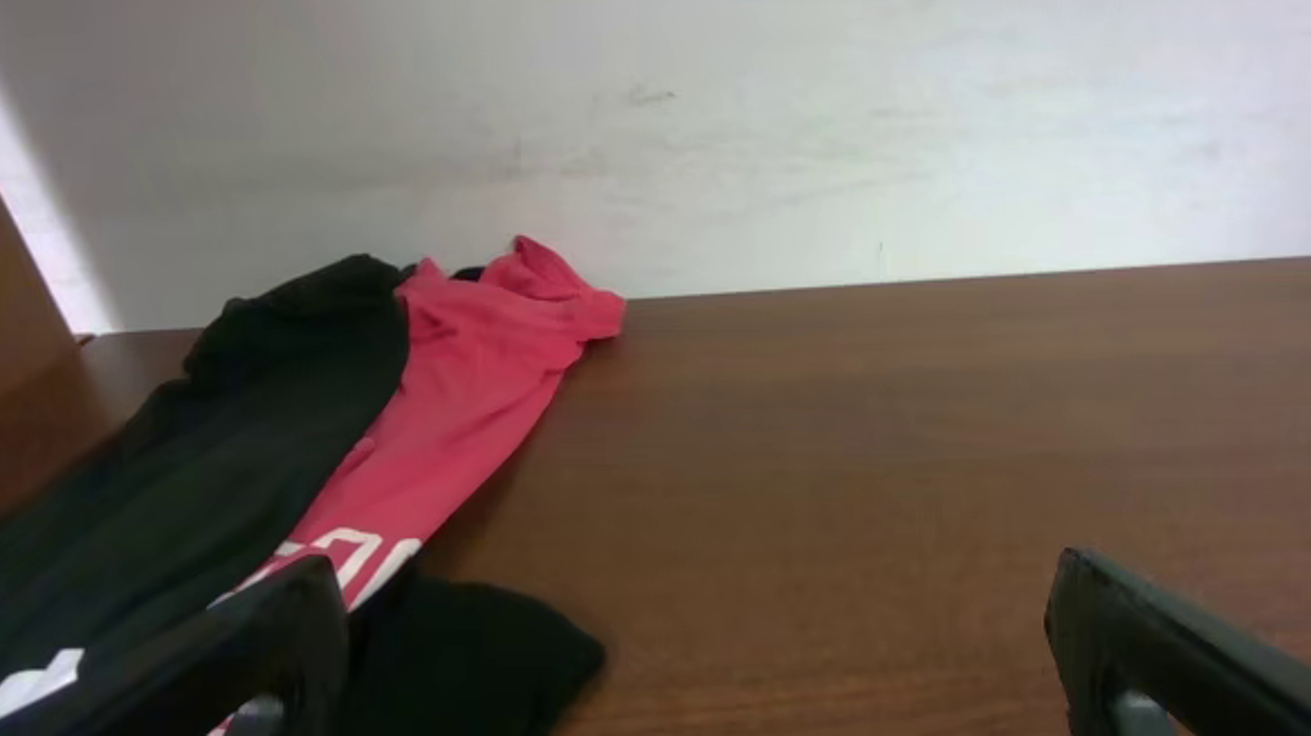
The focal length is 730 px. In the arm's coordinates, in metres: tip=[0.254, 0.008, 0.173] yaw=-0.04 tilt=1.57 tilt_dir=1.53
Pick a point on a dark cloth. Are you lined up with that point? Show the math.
Dark cloth: at (149, 532)
Going straight down, the gripper lands: below the picture
Gap right in the picture ≈ -0.256 m
Gap up in the picture ≈ 0.180 m
Picture right, in the arm's axes = (cos(yaw), sin(yaw)) = (cos(-0.04), sin(-0.04)) = (0.999, -0.040)
Picture up, in the arm's axes = (-sin(yaw), cos(yaw)) = (0.040, 0.999)
Move = gap right × picture right + gap up × picture up = -0.256 × (0.999, -0.040) + 0.180 × (0.040, 0.999) = (-0.249, 0.190) m
New position = tip + move = (0.254, 0.008) + (-0.249, 0.190) = (0.005, 0.198) m
Length of the move = √((-0.249)² + 0.190²) = 0.313 m
Lined up (within 0.02 m)? 0.313 ≥ 0.02, so no
